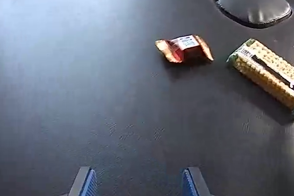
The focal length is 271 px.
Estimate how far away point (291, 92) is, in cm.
25.6
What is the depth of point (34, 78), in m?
0.273
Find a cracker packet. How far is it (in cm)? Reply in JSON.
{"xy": [270, 70], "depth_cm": 27.2}
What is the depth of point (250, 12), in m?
0.381
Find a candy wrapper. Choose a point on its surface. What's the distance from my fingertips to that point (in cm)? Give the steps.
Where the fingertips would meet: pixel (137, 172), depth ≈ 13.1 cm
Candy wrapper: pixel (183, 48), depth ≈ 28.4 cm
Ahead = object depth - fingertip depth = 28.4 - 13.1 = 15.3 cm
Right of the fingertips ≈ 4.9 cm
Down from the fingertips ≈ -9.2 cm
Distance = √(ahead² + right² + down²) = √(15.3² + 4.9² + (-9.2)²) = 18.5 cm
